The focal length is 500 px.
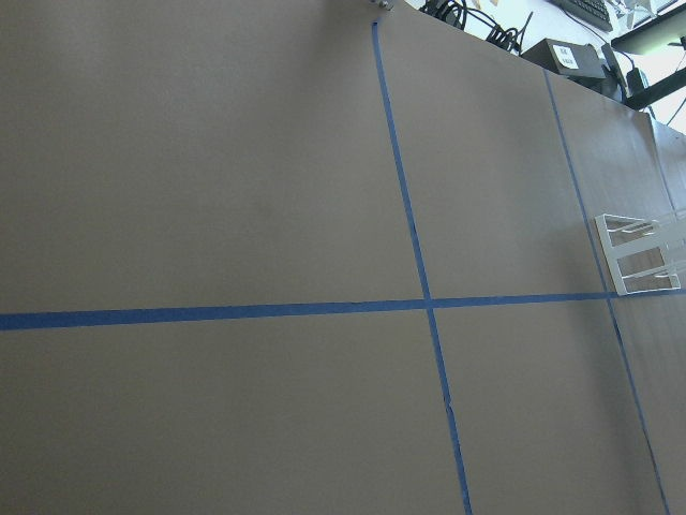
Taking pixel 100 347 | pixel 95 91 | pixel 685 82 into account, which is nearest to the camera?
pixel 100 347

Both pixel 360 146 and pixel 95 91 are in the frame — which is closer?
pixel 95 91

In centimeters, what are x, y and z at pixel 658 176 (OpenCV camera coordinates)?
(66.1, -17.6, 104.3)

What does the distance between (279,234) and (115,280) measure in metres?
0.140

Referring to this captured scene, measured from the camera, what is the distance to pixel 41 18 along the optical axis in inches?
14.20

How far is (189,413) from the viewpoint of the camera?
1.130 ft

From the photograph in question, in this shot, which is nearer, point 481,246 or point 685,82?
point 481,246

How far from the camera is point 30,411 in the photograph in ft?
0.956

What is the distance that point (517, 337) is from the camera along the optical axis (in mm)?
591

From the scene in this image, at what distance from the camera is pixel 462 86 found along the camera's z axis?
2.224ft

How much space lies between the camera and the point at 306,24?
0.527m

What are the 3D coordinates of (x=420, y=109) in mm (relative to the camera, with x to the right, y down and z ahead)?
(94, -183, 605)

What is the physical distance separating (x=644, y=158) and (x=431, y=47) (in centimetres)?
62.4

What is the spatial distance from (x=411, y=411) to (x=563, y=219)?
0.433 m

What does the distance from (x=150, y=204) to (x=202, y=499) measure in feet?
0.691

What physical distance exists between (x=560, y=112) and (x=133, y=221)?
0.741 metres

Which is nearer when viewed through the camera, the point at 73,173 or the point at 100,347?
the point at 100,347

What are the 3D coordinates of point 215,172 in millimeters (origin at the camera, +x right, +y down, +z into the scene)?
(-105, -73, 412)

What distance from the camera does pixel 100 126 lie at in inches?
14.35

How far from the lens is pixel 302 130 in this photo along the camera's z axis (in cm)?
48.1

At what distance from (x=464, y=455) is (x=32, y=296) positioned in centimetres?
39.5

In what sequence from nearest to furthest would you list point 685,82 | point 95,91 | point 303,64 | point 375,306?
point 95,91 < point 375,306 < point 303,64 < point 685,82

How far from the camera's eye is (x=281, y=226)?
435 millimetres
